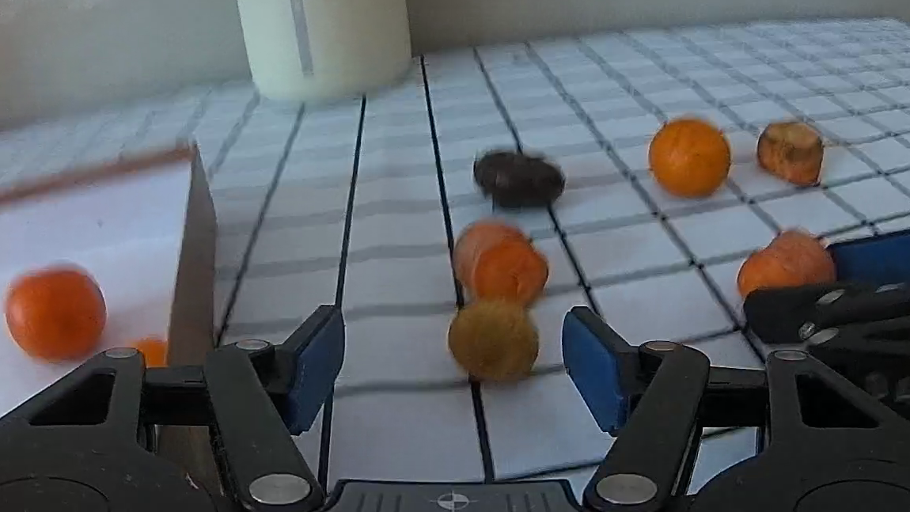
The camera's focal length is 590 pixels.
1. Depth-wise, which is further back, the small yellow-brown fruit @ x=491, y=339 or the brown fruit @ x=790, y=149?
The brown fruit
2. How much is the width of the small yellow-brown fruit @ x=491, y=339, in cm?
2.7 cm
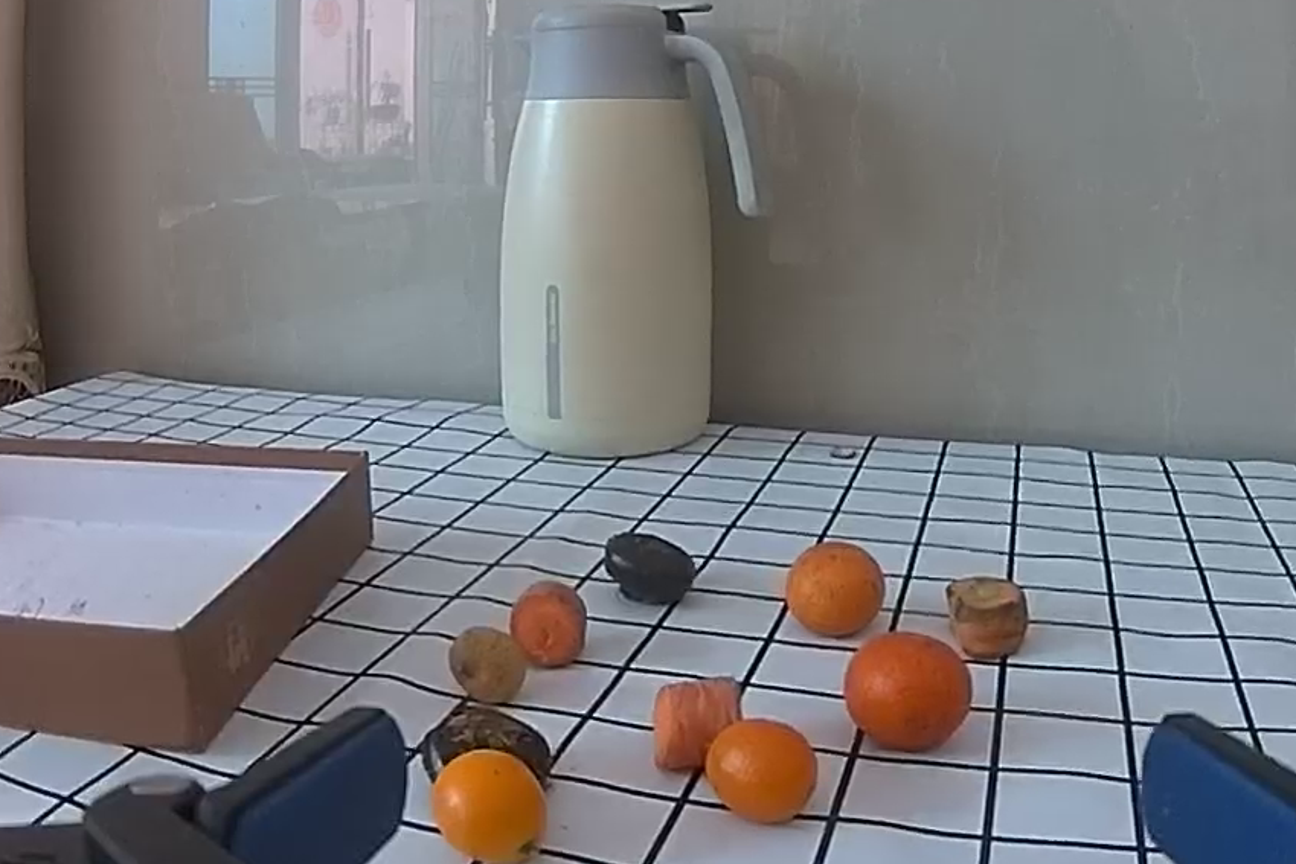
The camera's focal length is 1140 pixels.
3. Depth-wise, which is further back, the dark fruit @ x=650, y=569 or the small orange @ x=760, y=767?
The dark fruit
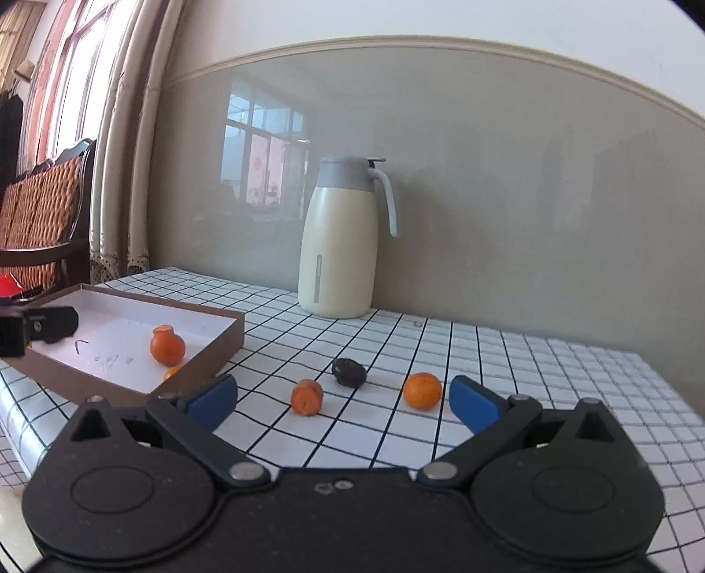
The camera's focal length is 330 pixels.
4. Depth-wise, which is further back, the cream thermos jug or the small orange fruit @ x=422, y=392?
The cream thermos jug
